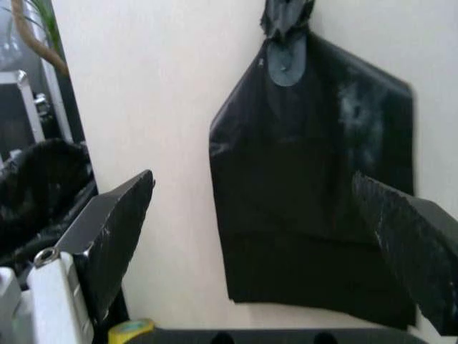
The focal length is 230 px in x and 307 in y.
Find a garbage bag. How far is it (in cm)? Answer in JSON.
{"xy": [312, 116], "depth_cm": 34.7}
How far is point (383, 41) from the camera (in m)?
0.304
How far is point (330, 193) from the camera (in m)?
0.358
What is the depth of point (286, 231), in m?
0.401
